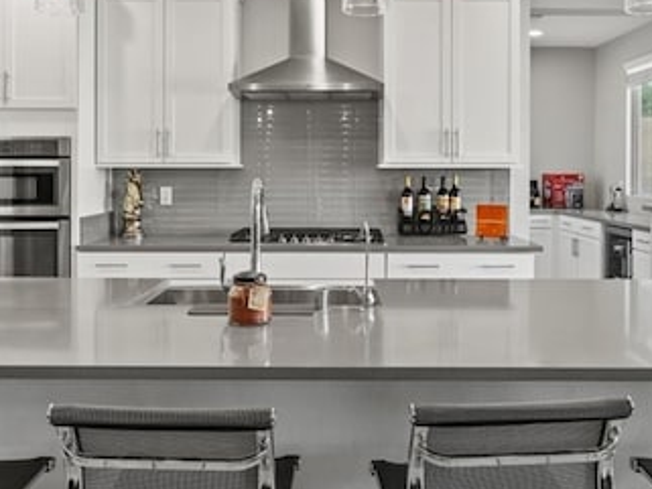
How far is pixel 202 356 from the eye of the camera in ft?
5.64

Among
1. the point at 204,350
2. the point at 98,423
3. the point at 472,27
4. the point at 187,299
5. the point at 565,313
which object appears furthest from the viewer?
the point at 472,27

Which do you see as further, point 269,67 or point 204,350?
point 269,67

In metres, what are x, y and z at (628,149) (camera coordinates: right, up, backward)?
(2.80, 0.89, -7.31)

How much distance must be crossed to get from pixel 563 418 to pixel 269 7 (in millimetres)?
3900

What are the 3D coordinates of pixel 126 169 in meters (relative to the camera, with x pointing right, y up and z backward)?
(-1.21, 0.46, -4.87)

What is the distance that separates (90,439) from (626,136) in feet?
22.2

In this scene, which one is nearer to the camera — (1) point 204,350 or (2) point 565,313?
(1) point 204,350

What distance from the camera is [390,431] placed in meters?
2.02

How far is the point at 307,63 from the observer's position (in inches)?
175

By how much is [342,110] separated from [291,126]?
33cm

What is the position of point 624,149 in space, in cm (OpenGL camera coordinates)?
(278, 89, -736)

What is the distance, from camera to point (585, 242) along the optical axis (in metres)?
6.69

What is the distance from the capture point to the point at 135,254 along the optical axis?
14.1 feet

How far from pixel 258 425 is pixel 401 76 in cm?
343

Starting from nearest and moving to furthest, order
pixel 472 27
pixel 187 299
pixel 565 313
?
pixel 565 313
pixel 187 299
pixel 472 27

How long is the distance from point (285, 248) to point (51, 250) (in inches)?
47.6

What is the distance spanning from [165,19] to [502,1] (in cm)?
193

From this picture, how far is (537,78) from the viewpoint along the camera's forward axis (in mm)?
7997

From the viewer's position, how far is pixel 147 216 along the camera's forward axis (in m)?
4.99

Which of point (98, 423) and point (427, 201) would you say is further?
point (427, 201)

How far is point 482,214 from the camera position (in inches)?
186

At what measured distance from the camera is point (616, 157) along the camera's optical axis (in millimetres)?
7532
